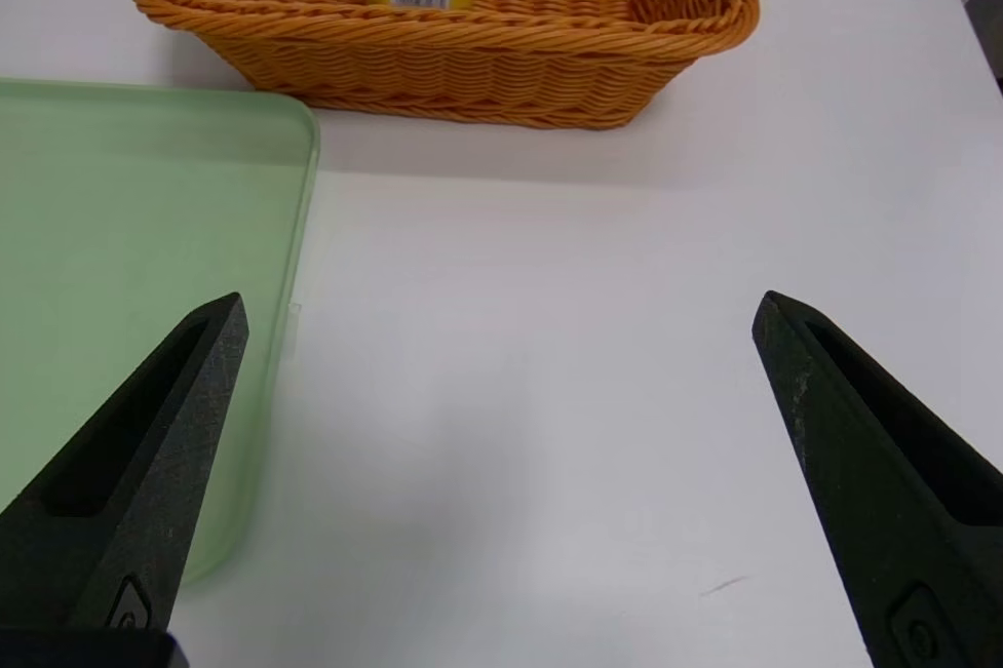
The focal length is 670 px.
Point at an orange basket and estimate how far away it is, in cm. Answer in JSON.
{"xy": [574, 39], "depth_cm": 29.4}
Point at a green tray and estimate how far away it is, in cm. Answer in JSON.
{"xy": [22, 217], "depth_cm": 35.2}
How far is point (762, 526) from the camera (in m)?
0.282
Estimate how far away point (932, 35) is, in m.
0.435
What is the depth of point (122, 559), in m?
0.071
